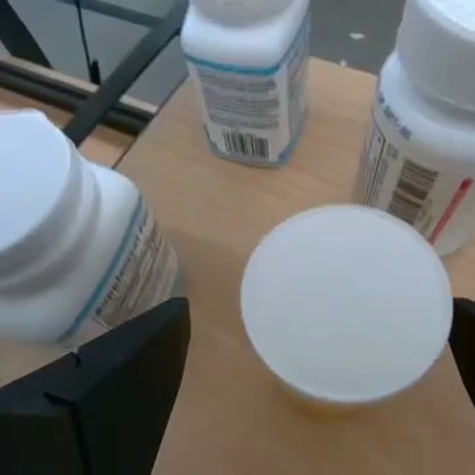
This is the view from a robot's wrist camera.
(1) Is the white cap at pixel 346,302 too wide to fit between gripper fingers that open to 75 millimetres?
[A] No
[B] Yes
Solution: A
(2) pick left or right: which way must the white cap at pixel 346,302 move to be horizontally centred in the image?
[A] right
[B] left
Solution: B
